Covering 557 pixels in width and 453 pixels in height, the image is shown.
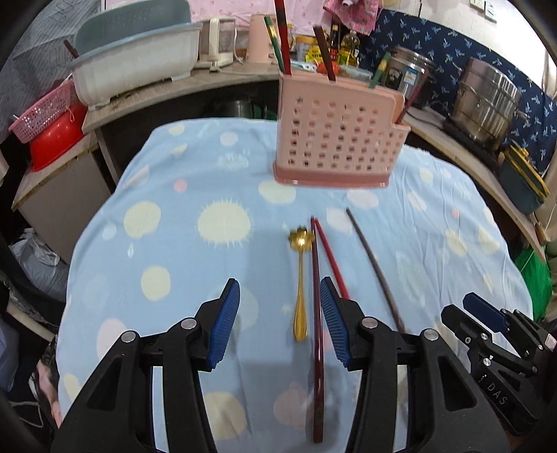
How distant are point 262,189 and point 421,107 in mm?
977

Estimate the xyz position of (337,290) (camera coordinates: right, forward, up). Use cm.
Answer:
(5.9, 20.2, -6.3)

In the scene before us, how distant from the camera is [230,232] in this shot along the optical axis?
0.23 meters

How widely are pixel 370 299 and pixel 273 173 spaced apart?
214 mm

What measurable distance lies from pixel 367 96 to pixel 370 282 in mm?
210

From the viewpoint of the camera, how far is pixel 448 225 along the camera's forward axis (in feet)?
0.90

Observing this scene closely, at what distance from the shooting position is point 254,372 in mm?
147

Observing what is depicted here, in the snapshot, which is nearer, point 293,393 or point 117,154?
point 293,393

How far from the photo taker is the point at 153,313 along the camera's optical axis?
0.538 ft

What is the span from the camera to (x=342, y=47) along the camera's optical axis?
0.80 metres

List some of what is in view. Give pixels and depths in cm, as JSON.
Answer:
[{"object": "brighter red chopstick", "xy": [329, 254], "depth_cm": 22.5}, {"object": "dark brown chopstick", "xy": [374, 265], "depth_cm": 22.1}, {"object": "gold spoon", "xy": [299, 278], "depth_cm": 20.7}, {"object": "pink perforated caddy", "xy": [336, 139], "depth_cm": 24.6}, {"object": "blue dotted cloth", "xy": [174, 244], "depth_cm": 21.4}, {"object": "dark red chopstick", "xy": [317, 314], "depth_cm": 18.5}]

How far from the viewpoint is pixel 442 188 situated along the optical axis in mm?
320

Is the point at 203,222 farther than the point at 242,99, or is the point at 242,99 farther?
the point at 242,99

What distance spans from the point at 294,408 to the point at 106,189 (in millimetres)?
693

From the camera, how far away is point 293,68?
67.5cm

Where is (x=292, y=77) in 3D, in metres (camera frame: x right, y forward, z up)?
(0.015, 0.190, 0.159)

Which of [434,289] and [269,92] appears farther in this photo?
[269,92]

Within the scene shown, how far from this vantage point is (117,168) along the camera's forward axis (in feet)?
1.60
